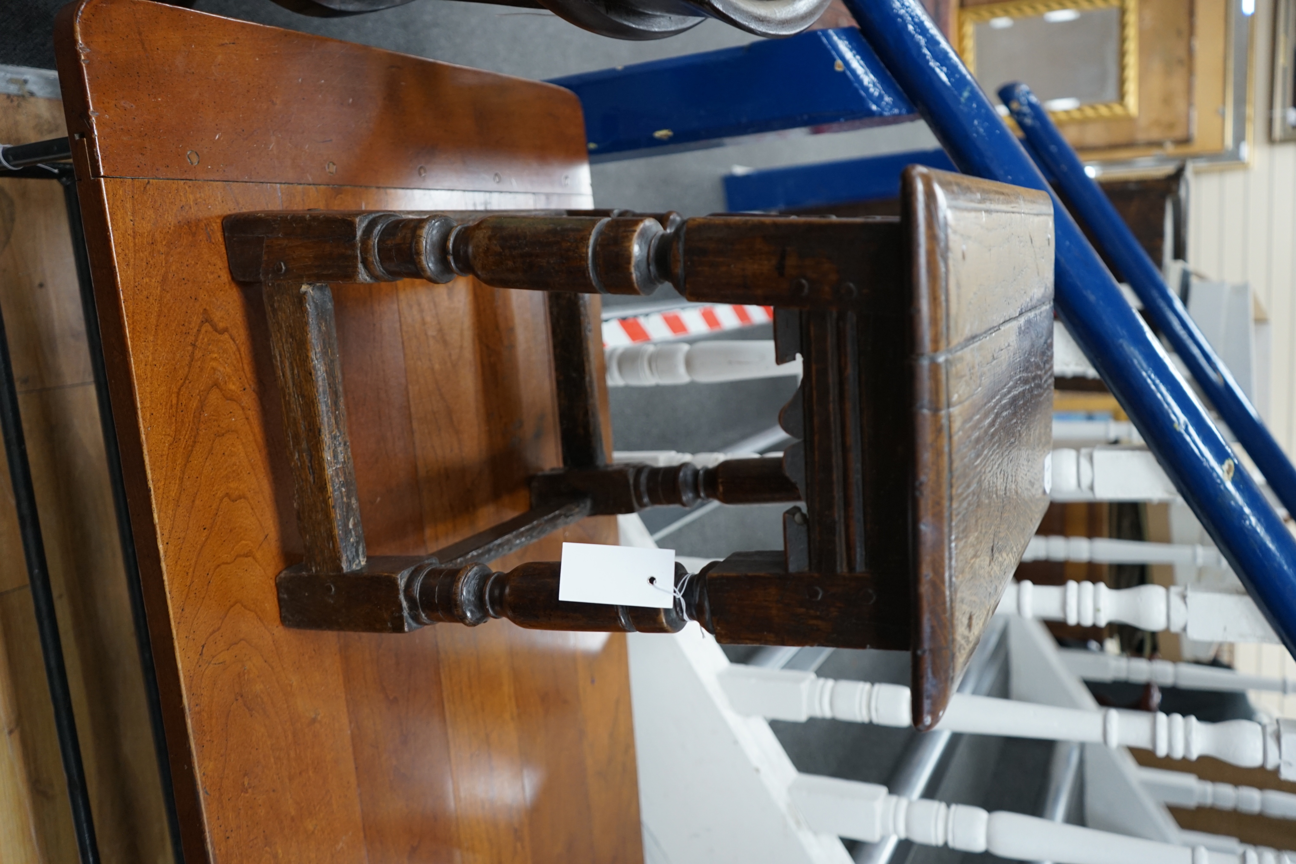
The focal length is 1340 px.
the white paper tag len: 0.3 feet
width across the blue painted rail @ x=736, y=95: 0.3 feet
the white paper tag/the blue painted rail @ x=736, y=95 closer to camera: The white paper tag
